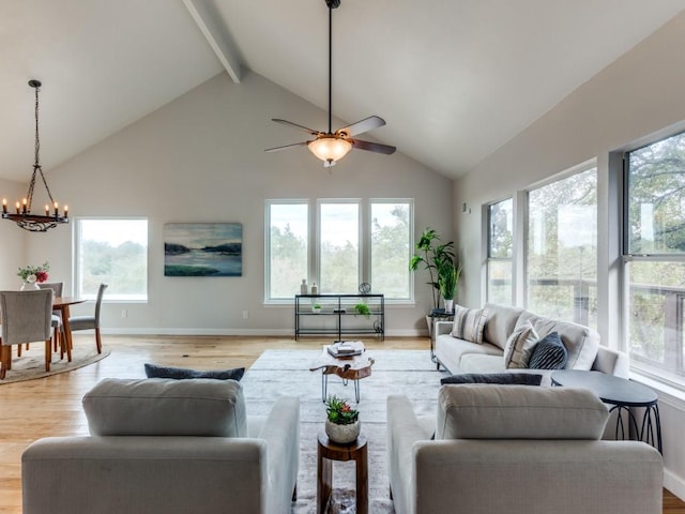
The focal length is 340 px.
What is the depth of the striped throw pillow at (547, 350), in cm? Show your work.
Edge pixels: (529, 358), (567, 358)
Actual span ≈ 26.2 cm
Apparent span = 567 - 529 = 38 px
Depth = focal length × actual span / apparent span = 340 × 26.2 / 38 = 234.4 cm
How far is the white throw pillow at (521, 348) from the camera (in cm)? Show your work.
Edge pixels: (528, 320), (507, 369)
Actual span ≈ 40.0 cm
Apparent span = √((528 - 507)² + (369 - 320)²) = 53 px
Depth = focal length × actual span / apparent span = 340 × 40.0 / 53 = 256.6 cm
